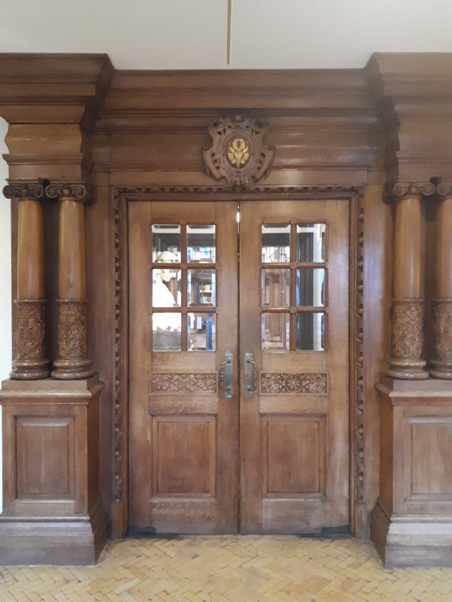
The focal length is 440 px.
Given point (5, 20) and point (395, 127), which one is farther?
point (395, 127)

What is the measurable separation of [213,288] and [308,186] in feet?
2.69

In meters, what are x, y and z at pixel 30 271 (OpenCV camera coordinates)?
(-1.06, -0.16, 2.38)

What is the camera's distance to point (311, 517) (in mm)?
2605

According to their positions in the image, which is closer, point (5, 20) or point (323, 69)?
point (5, 20)

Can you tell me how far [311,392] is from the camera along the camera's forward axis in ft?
8.57

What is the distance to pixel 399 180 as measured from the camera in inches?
93.7

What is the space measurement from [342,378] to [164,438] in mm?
1122

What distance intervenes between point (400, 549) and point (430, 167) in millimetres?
2046

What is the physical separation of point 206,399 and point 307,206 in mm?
1303

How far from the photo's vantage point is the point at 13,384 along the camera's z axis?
2.36 metres

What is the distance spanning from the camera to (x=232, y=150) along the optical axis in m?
2.50

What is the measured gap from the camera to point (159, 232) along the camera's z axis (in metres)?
2.64

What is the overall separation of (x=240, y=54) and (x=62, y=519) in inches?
103

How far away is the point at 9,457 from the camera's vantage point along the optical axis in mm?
2367

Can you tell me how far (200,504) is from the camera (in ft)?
8.58

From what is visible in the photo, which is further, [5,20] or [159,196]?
[159,196]

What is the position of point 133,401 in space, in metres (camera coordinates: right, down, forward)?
(-0.56, 0.60, 2.62)

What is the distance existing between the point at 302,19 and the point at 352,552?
8.98ft

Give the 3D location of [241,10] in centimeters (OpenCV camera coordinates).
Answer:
(7, -126, 190)

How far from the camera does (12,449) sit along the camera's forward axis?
237cm
